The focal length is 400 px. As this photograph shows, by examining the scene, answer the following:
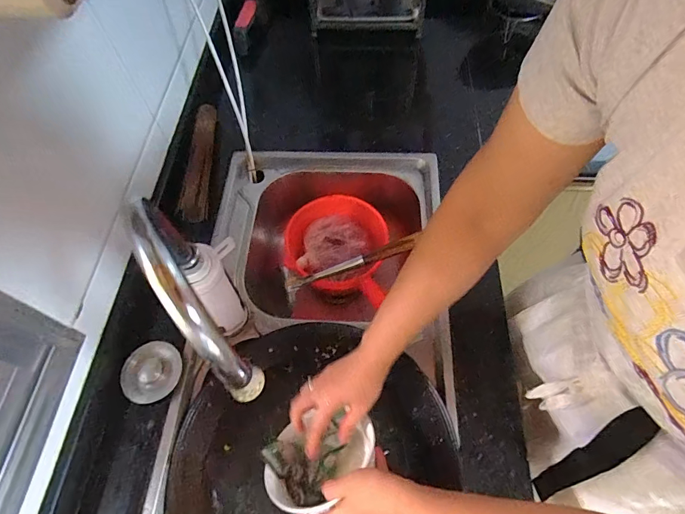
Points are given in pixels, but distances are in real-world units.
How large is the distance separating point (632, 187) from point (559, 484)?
444 mm

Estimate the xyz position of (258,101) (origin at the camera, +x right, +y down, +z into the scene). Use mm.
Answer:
(-222, -408, 1047)

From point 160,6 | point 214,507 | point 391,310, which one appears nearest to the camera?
point 391,310

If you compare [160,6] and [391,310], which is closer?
[391,310]

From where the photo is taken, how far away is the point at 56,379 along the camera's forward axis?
48.3 cm

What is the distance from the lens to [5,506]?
16.96 inches

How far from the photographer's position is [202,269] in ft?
1.547

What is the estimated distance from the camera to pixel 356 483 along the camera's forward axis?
0.439 metres

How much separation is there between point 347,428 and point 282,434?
4.22 inches

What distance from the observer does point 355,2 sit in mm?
859

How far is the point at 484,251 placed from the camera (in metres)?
0.428

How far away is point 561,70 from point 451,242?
0.199 m

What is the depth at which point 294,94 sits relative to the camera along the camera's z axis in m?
1.039

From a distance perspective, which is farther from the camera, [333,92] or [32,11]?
[333,92]

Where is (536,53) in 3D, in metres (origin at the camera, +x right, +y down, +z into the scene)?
(0.137, -0.144, 0.282)

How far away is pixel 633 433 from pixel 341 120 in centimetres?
95.8

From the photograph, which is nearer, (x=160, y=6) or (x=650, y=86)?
(x=650, y=86)

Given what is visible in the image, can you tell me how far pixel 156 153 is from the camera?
721 millimetres

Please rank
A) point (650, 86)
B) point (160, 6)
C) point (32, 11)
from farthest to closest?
point (160, 6)
point (650, 86)
point (32, 11)

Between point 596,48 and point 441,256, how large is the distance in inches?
9.38

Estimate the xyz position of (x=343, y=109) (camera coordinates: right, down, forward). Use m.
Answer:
(0.003, -0.402, 1.086)

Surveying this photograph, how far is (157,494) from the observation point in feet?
1.687

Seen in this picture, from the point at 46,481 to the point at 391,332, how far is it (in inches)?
17.30
